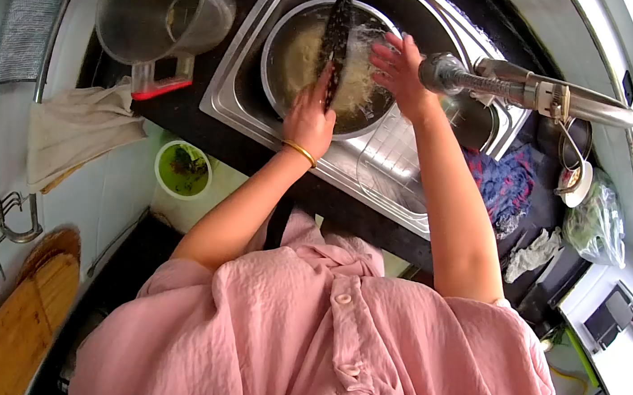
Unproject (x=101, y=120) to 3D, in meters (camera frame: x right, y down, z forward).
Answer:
(-0.392, -0.137, 0.373)

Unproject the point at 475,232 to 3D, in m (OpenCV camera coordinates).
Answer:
(0.195, 0.044, 0.296)

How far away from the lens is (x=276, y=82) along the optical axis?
53.2cm

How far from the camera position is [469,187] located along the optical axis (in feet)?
1.035

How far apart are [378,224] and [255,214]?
1.038ft

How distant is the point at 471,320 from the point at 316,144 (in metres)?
0.306

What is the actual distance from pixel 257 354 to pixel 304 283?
0.097 m

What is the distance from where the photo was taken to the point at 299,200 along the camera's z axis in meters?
0.597

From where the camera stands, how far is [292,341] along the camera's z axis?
19.9 cm

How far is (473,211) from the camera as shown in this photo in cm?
30.4

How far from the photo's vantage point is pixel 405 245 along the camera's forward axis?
0.609 m

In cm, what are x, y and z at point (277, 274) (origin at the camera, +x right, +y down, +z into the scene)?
(-3.7, 7.5, 25.7)

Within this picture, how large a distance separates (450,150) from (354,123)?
0.284 metres

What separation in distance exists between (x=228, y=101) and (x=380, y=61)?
27.2cm

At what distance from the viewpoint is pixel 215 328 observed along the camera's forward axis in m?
0.167

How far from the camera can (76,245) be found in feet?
1.788

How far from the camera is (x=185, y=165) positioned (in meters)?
1.110
